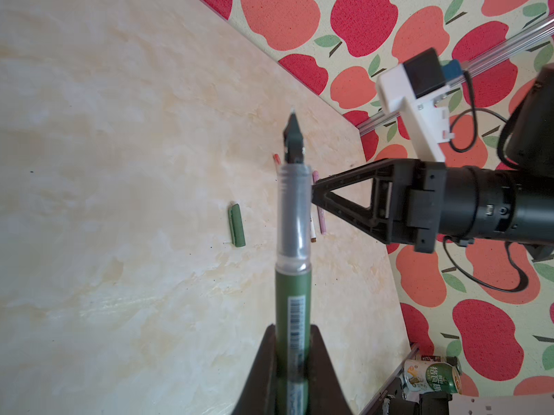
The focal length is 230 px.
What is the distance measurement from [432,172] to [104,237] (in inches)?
11.34

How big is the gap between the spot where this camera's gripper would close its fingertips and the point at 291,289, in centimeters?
3.6

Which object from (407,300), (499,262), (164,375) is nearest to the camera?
(164,375)

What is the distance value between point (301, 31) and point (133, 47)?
386mm

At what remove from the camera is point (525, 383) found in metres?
0.546

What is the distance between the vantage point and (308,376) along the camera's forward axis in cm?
7.1

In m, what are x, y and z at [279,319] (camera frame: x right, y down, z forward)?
(0.001, 0.033, 0.074)

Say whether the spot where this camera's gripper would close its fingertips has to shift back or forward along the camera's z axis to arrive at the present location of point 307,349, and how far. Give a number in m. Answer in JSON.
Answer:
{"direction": "back", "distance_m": 0.019}

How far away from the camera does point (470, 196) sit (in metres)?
0.173

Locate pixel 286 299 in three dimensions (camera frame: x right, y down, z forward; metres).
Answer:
(0.003, 0.026, 0.071)

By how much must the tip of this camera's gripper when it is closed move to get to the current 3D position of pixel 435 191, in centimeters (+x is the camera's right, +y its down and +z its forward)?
(10.9, -6.0, 6.5)

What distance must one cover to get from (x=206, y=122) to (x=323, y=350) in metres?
0.346

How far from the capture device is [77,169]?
232 millimetres

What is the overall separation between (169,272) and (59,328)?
3.55 inches

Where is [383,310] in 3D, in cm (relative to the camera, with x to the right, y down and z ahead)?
(28.4, 25.5, 60.7)

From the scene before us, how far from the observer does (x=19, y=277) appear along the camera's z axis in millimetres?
189

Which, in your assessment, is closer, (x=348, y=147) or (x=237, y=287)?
(x=237, y=287)

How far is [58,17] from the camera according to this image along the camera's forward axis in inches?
9.99

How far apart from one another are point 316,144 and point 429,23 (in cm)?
40.4

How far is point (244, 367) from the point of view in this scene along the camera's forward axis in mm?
296

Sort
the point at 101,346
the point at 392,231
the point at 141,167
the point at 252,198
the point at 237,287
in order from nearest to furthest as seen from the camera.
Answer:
1. the point at 392,231
2. the point at 101,346
3. the point at 141,167
4. the point at 237,287
5. the point at 252,198

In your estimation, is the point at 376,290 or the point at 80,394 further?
the point at 376,290

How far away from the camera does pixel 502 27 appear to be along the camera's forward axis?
0.579 meters

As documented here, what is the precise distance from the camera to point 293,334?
7.3 centimetres

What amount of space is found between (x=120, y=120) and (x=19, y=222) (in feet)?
0.426

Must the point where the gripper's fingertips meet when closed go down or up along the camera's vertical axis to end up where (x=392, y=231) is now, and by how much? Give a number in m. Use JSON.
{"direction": "up", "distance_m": 0.031}

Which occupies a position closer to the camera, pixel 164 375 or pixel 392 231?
pixel 392 231
